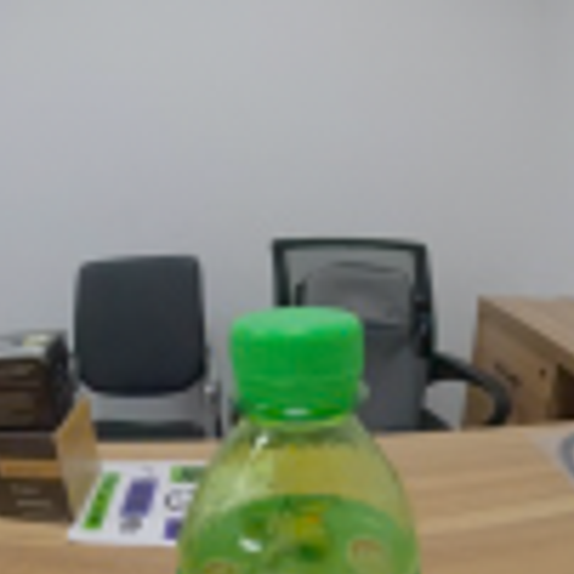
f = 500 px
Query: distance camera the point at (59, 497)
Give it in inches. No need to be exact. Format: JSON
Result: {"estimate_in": 15}
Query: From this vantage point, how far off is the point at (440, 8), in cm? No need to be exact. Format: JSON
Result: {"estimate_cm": 148}
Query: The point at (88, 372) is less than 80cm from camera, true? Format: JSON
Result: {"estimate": false}
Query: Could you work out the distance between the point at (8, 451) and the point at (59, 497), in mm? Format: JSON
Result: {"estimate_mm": 63}
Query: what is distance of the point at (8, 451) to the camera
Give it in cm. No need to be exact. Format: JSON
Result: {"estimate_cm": 37}
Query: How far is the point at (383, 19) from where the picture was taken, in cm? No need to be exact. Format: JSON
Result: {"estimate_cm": 148}
